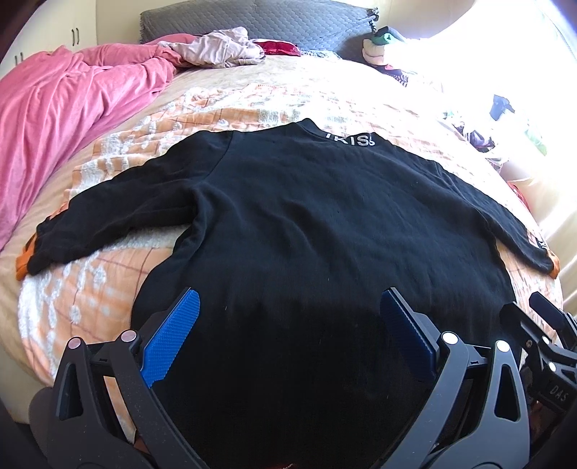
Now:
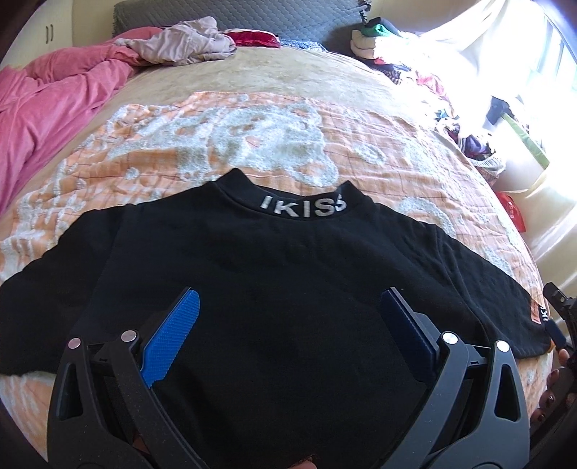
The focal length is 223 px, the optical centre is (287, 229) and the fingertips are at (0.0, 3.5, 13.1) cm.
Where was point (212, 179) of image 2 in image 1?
[294, 122]
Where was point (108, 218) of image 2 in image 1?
[219, 136]
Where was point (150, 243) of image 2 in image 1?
[258, 147]
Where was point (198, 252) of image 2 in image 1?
[292, 152]
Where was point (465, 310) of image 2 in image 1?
[464, 203]
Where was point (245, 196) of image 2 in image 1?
[316, 132]
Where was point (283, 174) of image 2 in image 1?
[332, 128]
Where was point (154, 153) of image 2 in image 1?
[242, 110]
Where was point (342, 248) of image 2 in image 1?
[376, 159]
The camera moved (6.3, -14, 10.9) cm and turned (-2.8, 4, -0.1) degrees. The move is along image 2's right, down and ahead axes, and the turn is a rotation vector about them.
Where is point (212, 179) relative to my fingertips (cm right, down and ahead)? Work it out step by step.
Match in image 1: (294, 122)
Lens distortion: too large to triangulate
Depth ~ 25.0 cm
Right of the camera ~ -8.9 cm
Down from the camera ~ -6.0 cm
From the fingertips = (right, down, depth) - fingertips = (-8.9, -6.0, 25.0) - (0.0, 3.5, 13.1) = (-8.9, -9.5, 11.9) cm
Between the fingers? no
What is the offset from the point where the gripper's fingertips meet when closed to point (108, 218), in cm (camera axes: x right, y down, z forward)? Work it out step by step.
Match in image 1: (219, 136)
Lens distortion: too large to triangulate
Depth ~ 17.0 cm
Right of the camera ~ -18.1 cm
Down from the camera ~ -1.1 cm
From the fingertips = (right, down, depth) - fingertips = (-18.1, -1.1, 17.0) - (0.0, 3.5, 13.1) = (-18.1, -4.6, 3.9) cm
Between the fingers? no
